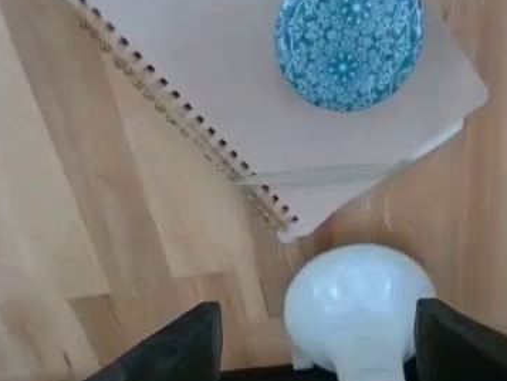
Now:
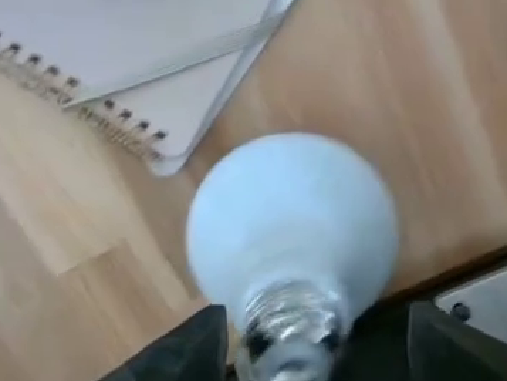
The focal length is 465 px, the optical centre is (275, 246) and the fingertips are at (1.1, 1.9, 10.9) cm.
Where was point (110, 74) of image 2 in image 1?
[273, 167]
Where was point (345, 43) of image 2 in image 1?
[444, 197]
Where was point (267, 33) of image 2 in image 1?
[392, 173]
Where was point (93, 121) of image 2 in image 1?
[250, 195]
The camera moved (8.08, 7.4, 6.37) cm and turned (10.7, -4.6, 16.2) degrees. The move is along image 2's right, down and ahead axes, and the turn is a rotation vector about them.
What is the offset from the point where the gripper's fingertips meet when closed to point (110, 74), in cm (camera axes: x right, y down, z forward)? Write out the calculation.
Match in image 1: (273, 167)
Lens distortion: small
Corrected for the turn = (273, 167) rotated by (-10.7, 4.6, -16.2) degrees = (300, 252)
Parallax in x = 300 - 110 = 190 px
Pixels from centre = 300 - 275 = 25 px
Depth = (focal length · move right - pixels from centre · move ahead) / parallax = (465 · 8.08 - 25 · 6.37) / 190 = (3757.2 - 159.25) / 190 = 3597.95 / 190 = 18.9 cm
Right of the camera = (x - centre x) · depth / focal length = (110 - 275) · 18.9 / 465 = -6.7 cm
Down from the camera = (y - centre y) · depth / focal length = (74 - 246) · 18.9 / 465 = -7.0 cm
Offset = (right, down, depth) - fingertips = (-6.7, -7.0, 18.9) - (1.1, 1.9, 10.9) = (-7.8, -8.9, 8.0) cm
Between the fingers? no
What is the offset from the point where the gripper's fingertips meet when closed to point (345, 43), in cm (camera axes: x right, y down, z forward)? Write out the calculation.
Match in image 1: (444, 197)
Lens distortion: small
Corrected for the turn = (444, 197) rotated by (-10.7, 4.6, -16.2) degrees = (476, 231)
Parallax in y = 231 - 43 = 188 px
Pixels from centre = 231 - 246 = -15 px
Depth = (focal length · move down - pixels from centre · move ahead) / parallax = (465 · 7.4 - (-15) · 6.37) / 188 = (3441 - (-95.55)) / 188 = 3536.55 / 188 = 18.8 cm
Right of the camera = (x - centre x) · depth / focal length = (345 - 275) · 18.8 / 465 = 2.8 cm
Down from the camera = (y - centre y) · depth / focal length = (43 - 246) · 18.8 / 465 = -8.2 cm
Offset = (right, down, depth) - fingertips = (2.8, -8.2, 18.8) - (1.1, 1.9, 10.9) = (1.7, -10.1, 7.9) cm
Between the fingers? no
